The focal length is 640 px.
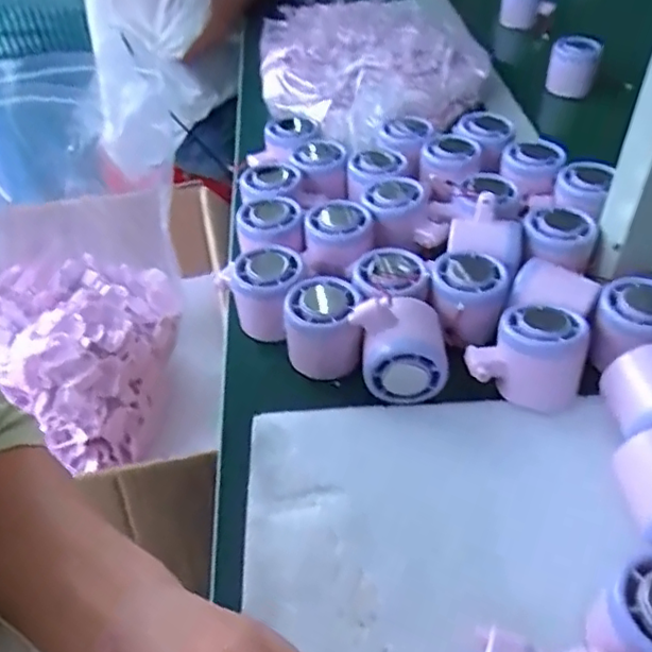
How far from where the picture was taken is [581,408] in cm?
43.0

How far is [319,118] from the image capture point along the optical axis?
0.71m

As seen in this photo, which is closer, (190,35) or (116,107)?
(190,35)

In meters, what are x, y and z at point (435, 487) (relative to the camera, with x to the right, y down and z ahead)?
(0.067, 0.098, 0.389)

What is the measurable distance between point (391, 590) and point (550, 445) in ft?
0.43

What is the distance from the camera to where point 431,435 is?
419 mm

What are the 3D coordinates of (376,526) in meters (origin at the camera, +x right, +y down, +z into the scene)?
(0.030, 0.117, 0.376)

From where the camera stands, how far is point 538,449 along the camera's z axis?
1.286 ft

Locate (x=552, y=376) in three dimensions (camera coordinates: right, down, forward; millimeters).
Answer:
(148, 33, 418)

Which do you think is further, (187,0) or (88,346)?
(187,0)

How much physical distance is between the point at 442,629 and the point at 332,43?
0.74 meters

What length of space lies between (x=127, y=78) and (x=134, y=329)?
2.108 feet

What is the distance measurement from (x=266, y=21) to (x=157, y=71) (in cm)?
21.3

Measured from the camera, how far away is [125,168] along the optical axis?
1.29 meters

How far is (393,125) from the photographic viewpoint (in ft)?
2.17

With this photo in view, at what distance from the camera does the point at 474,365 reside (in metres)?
0.43

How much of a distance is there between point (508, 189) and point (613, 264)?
0.12 m

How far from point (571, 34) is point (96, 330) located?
622mm

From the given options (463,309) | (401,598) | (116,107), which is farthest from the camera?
(116,107)

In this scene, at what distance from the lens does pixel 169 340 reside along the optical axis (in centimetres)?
68.5

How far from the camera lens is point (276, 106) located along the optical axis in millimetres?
775

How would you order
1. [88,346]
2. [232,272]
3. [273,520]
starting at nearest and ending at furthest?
[273,520]
[232,272]
[88,346]

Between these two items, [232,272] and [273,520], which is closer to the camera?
[273,520]
